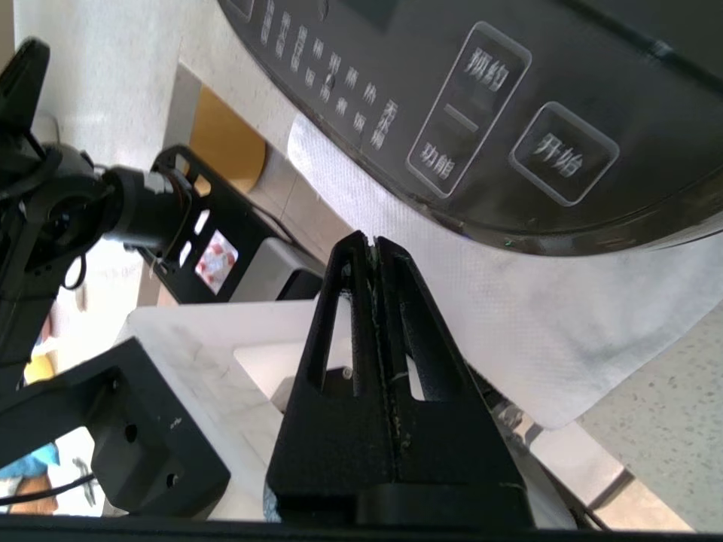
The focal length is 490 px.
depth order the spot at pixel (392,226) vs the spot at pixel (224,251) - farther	The spot at pixel (224,251)
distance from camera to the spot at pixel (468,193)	145 millimetres
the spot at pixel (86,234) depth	470 millimetres
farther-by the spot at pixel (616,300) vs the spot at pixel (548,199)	180 millimetres
